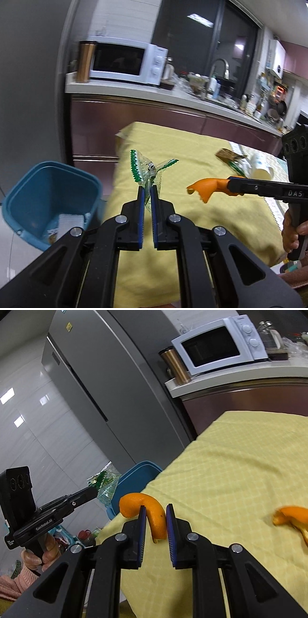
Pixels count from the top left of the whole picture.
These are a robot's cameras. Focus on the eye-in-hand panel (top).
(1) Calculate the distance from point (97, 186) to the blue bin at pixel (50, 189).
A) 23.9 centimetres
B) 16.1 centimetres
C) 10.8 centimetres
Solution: B
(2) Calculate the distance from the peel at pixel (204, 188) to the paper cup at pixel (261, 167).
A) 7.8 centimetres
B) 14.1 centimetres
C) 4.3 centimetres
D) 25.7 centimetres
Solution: D
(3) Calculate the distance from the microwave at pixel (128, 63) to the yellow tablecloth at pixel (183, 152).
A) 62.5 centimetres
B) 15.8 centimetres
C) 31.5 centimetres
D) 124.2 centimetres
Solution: A
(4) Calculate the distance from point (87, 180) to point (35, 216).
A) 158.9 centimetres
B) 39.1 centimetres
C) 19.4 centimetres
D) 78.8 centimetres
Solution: C
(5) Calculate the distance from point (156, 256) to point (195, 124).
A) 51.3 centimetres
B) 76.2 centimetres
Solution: B
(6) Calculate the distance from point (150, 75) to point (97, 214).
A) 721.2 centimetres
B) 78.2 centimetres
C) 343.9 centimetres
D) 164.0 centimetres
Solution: B
